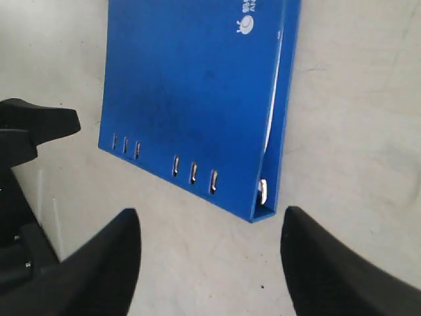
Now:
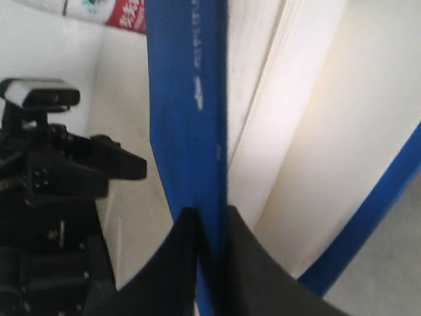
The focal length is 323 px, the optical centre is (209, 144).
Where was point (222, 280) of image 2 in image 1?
on the gripper
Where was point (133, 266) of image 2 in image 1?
[78, 240]
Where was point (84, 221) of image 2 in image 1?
[13, 213]
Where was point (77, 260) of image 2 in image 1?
[14, 251]
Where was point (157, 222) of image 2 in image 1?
[96, 188]
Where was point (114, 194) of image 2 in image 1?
[42, 177]
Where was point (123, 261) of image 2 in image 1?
[66, 239]
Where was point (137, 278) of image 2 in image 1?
on the gripper
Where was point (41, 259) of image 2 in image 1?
out of view
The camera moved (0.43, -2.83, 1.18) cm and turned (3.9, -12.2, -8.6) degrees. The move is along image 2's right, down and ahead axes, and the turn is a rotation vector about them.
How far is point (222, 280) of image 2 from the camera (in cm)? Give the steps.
In image 1: it moves with the camera, so can't triangulate
Depth ≈ 7.2 cm
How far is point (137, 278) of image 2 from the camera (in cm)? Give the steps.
In image 1: it moves with the camera, so can't triangulate
Depth ≈ 7.4 cm
